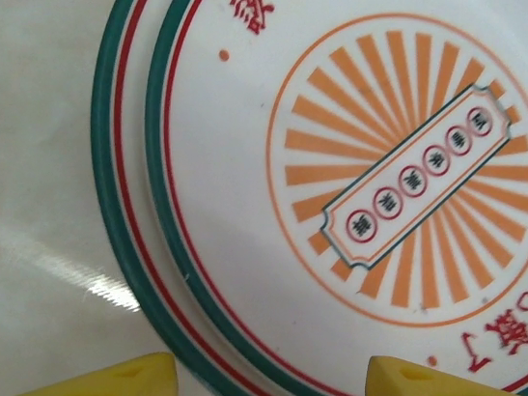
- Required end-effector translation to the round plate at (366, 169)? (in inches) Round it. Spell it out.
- Right one inch, up one inch, forward two inches.
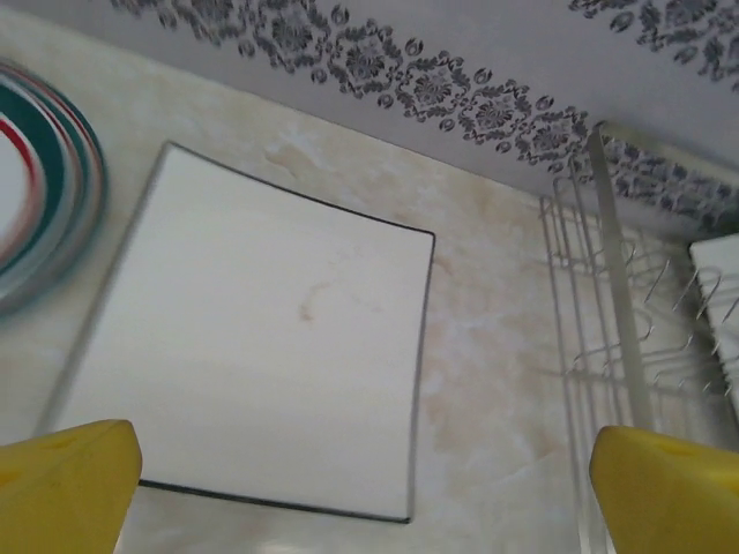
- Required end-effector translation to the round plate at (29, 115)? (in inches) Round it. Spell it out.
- Left eight inches, up two inches, forward nine inches.
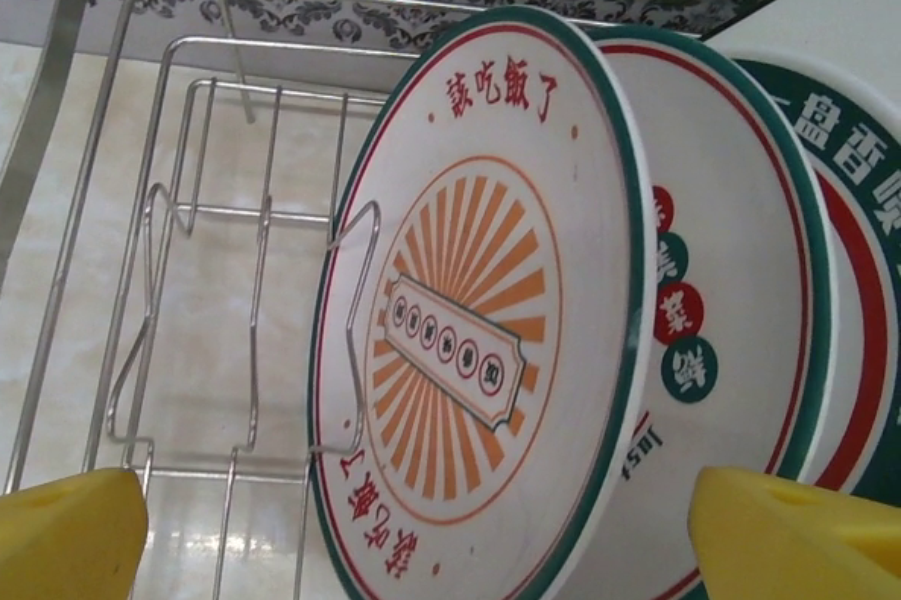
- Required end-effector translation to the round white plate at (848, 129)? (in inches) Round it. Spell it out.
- Right four inches, up two inches, forward three inches.
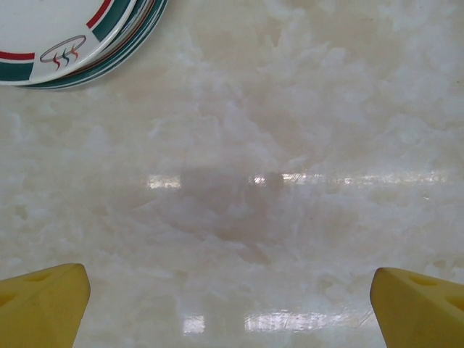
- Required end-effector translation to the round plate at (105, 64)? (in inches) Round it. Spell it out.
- Left three inches, up two inches, forward six inches.
